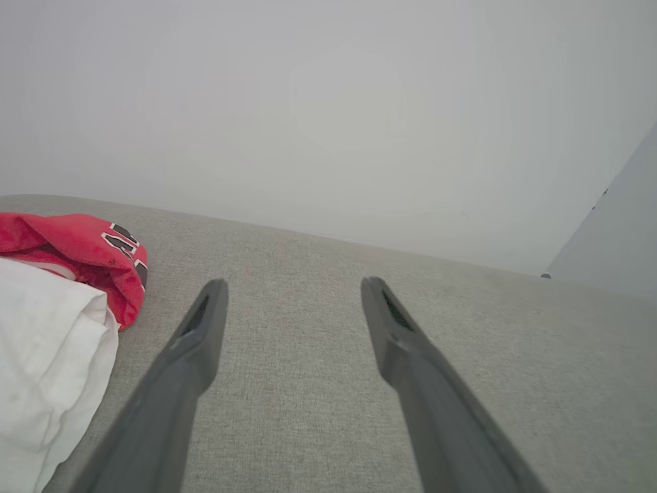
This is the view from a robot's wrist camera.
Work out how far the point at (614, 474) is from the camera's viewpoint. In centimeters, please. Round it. 27 cm
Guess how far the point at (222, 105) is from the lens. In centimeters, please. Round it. 48 cm
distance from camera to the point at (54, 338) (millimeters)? 189 mm
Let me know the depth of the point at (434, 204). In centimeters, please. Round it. 64 cm
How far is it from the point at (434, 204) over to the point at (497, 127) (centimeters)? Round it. 16 cm
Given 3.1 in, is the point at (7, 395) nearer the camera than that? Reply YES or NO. NO
